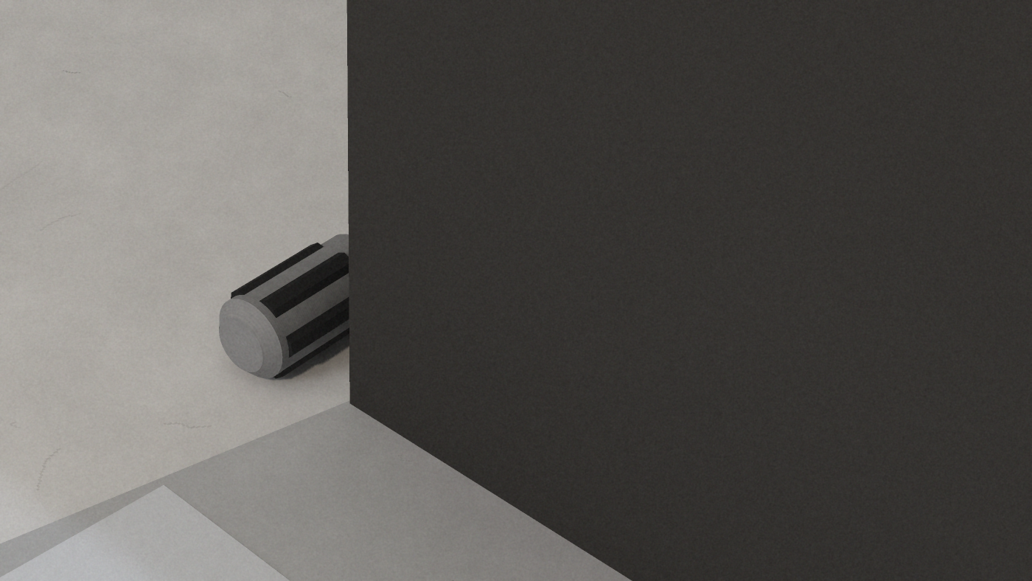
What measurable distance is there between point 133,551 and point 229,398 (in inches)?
2.15

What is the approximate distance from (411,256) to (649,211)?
70 millimetres

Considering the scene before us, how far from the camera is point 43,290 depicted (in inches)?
20.45

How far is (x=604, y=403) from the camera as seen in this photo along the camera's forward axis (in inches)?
16.77

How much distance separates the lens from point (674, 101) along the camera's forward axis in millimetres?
379

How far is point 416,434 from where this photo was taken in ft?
1.552

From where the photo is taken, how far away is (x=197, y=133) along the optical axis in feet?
1.895

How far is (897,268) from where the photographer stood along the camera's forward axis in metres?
0.361

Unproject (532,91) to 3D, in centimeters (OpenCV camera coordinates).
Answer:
(0.3, -3.6, 40.3)

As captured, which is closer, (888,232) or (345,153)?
(888,232)

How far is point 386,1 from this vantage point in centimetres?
42.0

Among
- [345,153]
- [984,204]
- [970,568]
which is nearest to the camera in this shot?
[984,204]

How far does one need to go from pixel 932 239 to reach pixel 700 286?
53 millimetres

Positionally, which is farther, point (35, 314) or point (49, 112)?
point (49, 112)

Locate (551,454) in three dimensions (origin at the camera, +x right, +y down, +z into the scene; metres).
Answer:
(0.007, 0.033, 0.444)

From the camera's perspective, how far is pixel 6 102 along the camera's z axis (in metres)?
0.587

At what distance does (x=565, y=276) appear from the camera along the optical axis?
41.8cm

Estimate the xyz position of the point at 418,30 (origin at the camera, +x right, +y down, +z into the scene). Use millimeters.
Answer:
(-18, -49, 417)

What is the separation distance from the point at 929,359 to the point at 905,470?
0.024 m

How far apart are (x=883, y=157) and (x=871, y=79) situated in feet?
0.043

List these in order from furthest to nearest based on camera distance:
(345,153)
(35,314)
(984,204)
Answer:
(345,153)
(35,314)
(984,204)

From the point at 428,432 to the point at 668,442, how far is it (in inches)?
2.75
